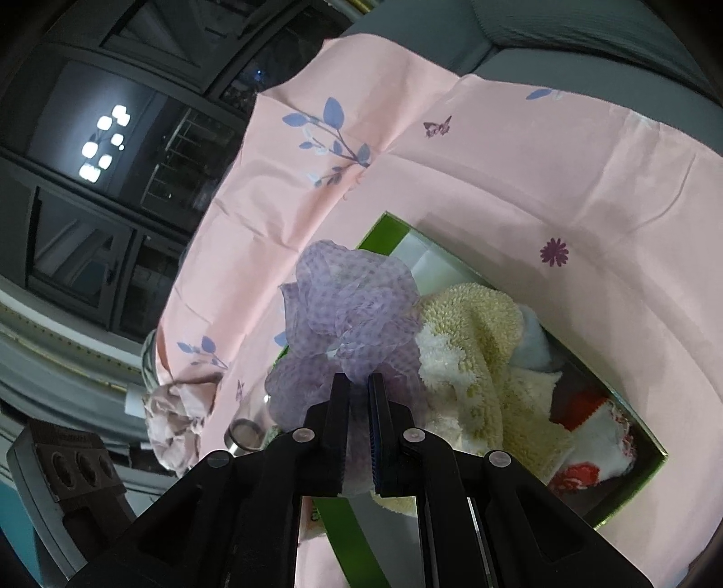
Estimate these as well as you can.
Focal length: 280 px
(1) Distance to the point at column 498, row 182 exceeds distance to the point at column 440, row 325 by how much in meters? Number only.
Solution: 0.128
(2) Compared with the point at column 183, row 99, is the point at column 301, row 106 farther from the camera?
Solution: No
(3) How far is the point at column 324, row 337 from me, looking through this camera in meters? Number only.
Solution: 0.117
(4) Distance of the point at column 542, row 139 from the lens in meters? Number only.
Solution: 0.215
